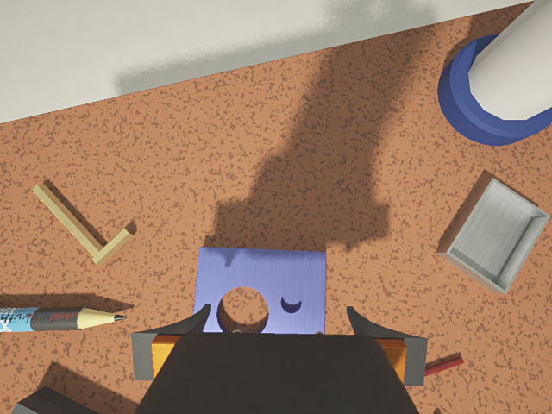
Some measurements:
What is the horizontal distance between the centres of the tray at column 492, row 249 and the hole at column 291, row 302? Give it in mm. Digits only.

162

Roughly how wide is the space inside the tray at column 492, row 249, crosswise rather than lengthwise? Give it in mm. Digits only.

46

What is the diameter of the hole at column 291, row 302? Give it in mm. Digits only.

15

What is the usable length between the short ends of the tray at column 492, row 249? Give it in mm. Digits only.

66

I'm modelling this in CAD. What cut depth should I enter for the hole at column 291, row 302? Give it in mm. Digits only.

6

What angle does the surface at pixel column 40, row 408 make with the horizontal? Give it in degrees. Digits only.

90

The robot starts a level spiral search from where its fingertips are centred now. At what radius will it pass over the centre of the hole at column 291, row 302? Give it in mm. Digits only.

10

